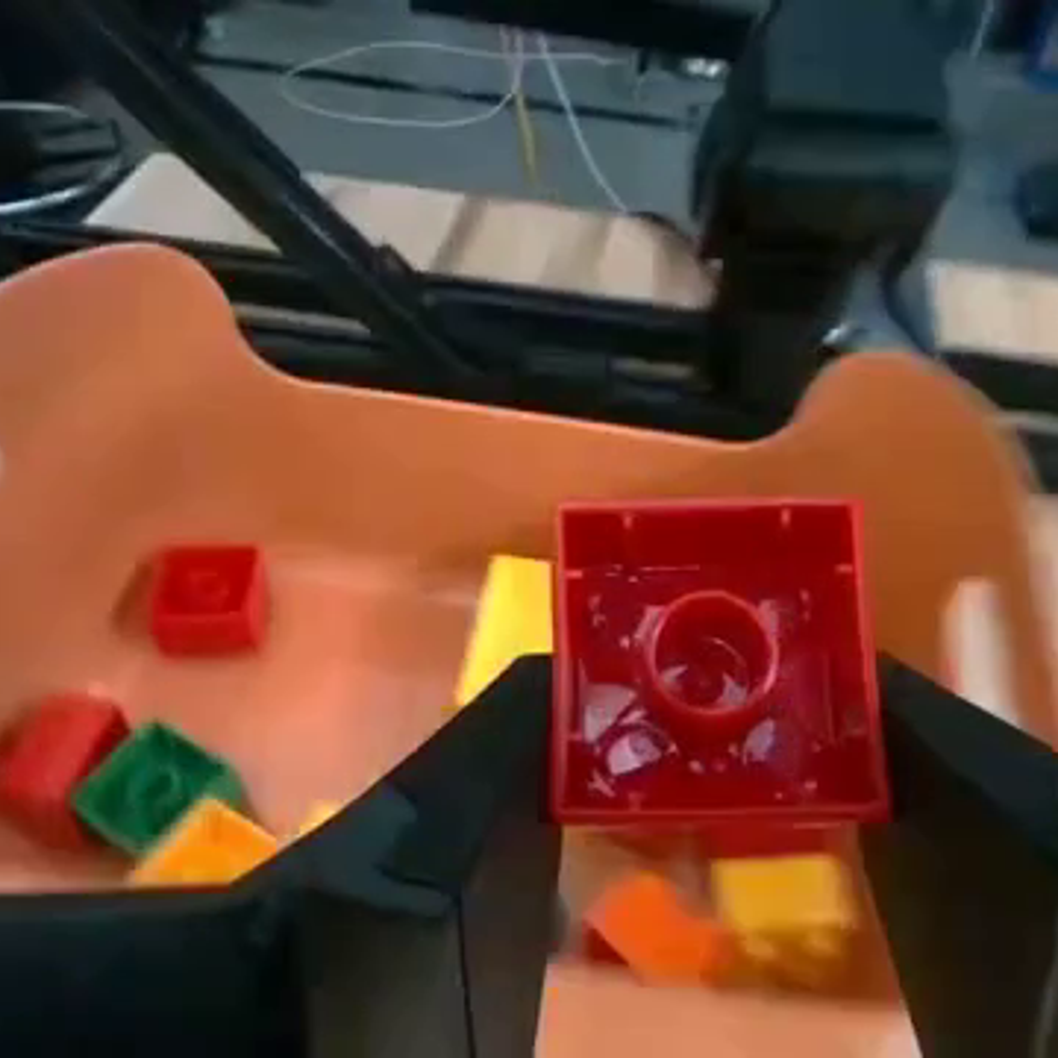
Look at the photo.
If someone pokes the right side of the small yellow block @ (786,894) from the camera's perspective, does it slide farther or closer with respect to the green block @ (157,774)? Closer
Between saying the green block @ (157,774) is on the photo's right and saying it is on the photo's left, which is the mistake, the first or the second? The first
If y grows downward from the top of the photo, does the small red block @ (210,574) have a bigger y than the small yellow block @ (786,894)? No
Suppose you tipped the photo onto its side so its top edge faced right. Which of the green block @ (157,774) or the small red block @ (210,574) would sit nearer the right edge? The small red block
